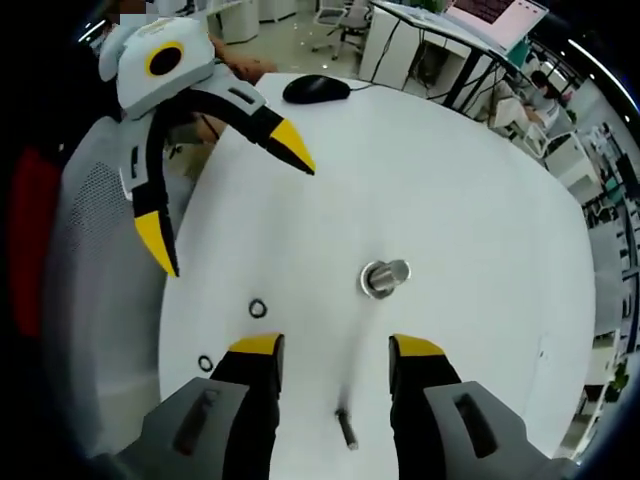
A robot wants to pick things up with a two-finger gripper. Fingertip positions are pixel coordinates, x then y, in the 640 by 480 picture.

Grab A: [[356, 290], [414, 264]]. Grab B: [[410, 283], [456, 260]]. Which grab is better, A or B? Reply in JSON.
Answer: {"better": "A", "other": "misses"}

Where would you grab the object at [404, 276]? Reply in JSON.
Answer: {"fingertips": [[375, 256], [393, 299]]}

